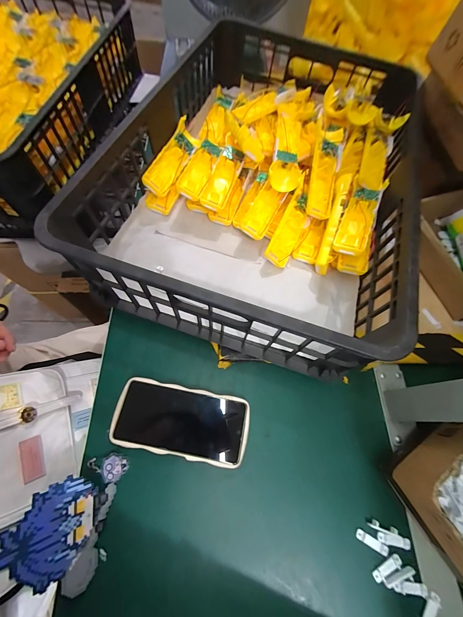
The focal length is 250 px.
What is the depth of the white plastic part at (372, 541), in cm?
29.2
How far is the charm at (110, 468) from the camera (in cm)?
30.2
